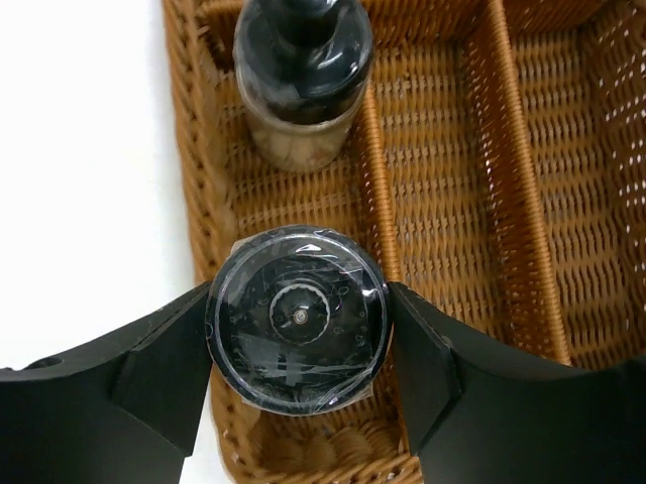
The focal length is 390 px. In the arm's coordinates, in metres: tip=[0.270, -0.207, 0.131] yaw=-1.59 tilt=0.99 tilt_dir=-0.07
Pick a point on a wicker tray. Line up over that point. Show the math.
Wicker tray: at (497, 206)
Spot straight below the gripper: (303, 291)
Offset right in the image ≈ 0.131 m
Offset up in the image ≈ 0.055 m
Image right, in the arm's axes = (cos(yaw), sin(yaw)) = (cos(-1.59), sin(-1.59)) = (-0.019, -1.000)
Image up, in the arm's axes = (-sin(yaw), cos(yaw)) = (1.000, -0.019)
Move = offset right * image right + offset up * image up = 0.131 * (-0.019, -1.000) + 0.055 * (1.000, -0.019) = (0.053, -0.132) m
Goal = tip + move = (0.270, -0.207) + (0.053, -0.132) = (0.323, -0.339) m
Distance to move = sqrt(0.053^2 + (-0.132)^2) = 0.142 m
Lined up already (within 0.02 m)? 0.142 >= 0.02, so no
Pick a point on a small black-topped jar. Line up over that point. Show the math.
Small black-topped jar: at (299, 325)
Spot straight below the gripper: (303, 291)
Offset right in the image ≈ -0.002 m
Offset up in the image ≈ -0.011 m
Image right, in the arm's axes = (cos(yaw), sin(yaw)) = (cos(-1.59), sin(-1.59)) = (-0.019, -1.000)
Image up, in the arm's axes = (-sin(yaw), cos(yaw)) = (1.000, -0.019)
Move = offset right * image right + offset up * image up = -0.002 * (-0.019, -1.000) + (-0.011) * (1.000, -0.019) = (-0.011, 0.002) m
Goal = tip + move = (0.270, -0.207) + (-0.011, 0.002) = (0.259, -0.205) m
Distance to move = sqrt((-0.011)^2 + 0.002^2) = 0.011 m
Lined up already (within 0.02 m)? 0.011 < 0.02, so yes
